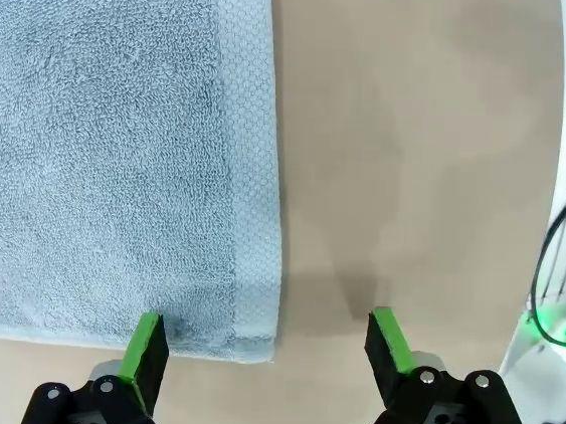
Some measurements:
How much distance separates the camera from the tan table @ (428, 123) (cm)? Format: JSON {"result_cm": 12.4}
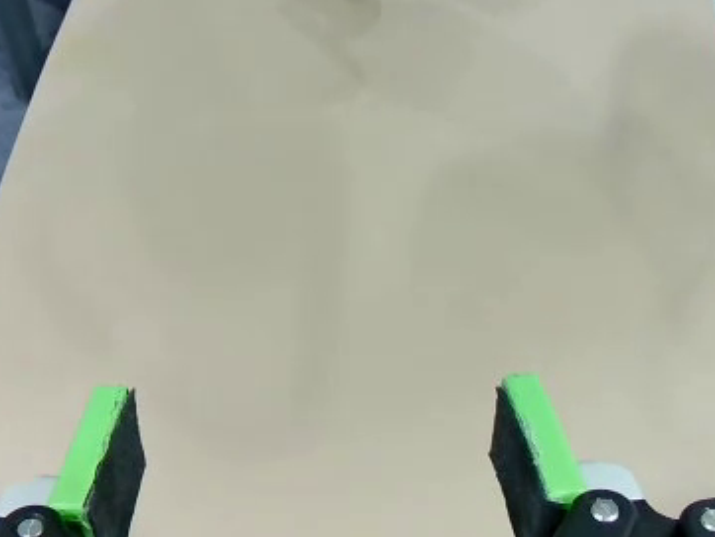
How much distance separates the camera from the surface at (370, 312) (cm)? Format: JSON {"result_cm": 46.3}
